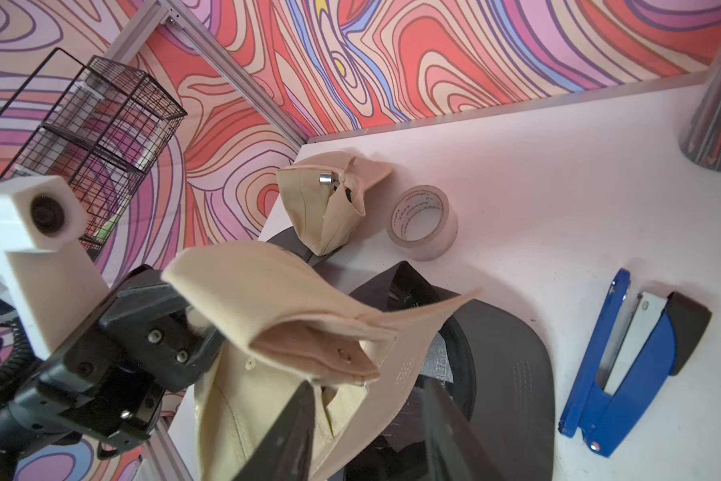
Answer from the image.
Input: If this photo were rotated 90 degrees counterclockwise, would the blue stapler seen at (669,323) be above or below the tape roll seen at (423,197)?
Output: above
Input: In the camera image, which way does the gripper travel when it goes straight from the blue stapler seen at (669,323) over to the tape roll seen at (423,197): left or right?
Output: left
